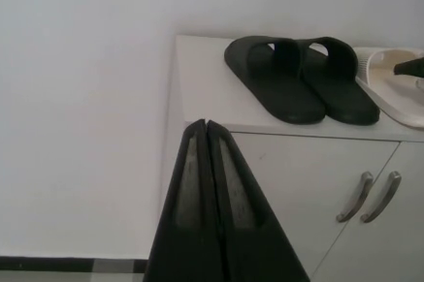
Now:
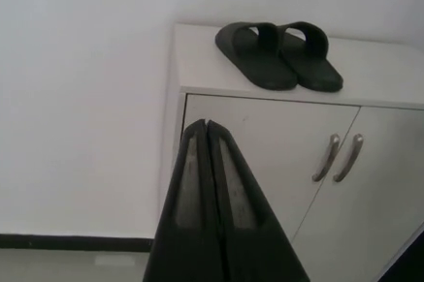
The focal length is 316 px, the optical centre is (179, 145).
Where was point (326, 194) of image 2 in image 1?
[352, 234]
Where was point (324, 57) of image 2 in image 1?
[354, 80]
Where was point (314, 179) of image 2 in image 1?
[339, 220]
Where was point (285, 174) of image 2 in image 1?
[306, 215]
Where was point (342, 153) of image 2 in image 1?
[375, 192]
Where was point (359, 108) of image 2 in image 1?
[398, 143]
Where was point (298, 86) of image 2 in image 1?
[326, 118]
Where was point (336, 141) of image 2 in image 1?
[368, 179]
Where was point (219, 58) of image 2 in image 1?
[230, 79]
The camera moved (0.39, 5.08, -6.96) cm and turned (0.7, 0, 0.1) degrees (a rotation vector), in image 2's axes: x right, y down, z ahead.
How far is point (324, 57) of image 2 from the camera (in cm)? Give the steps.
Same point in image 1: (354, 80)
Lens distortion: small
Without the rotation = (354, 80) rotated by (-0.7, 0, -0.1) degrees = (353, 84)
Disparity in x = 353 - 324 = 29 px
Pixels from centre = 353 - 179 = 174 px
Depth = (focal length * move right - pixels from centre * move ahead) / disparity = (316 * 0.39 - 174 * (-6.96)) / 29 = (123.24 - (-1211.04)) / 29 = 1334.28 / 29 = 46.0 cm
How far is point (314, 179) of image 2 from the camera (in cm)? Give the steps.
Same point in image 1: (339, 220)
Lens distortion: small
Without the rotation = (339, 220) rotated by (-0.7, 0, -0.1) degrees = (340, 224)
Disparity in y = 224 - 179 = 45 px
Pixels from centre = 224 - 145 = 79 px
Depth = (focal length * move down - pixels from centre * move ahead) / disparity = (316 * 5.08 - 79 * (-6.96)) / 45 = (1605.28 - (-549.84)) / 45 = 2155.12 / 45 = 47.9 cm
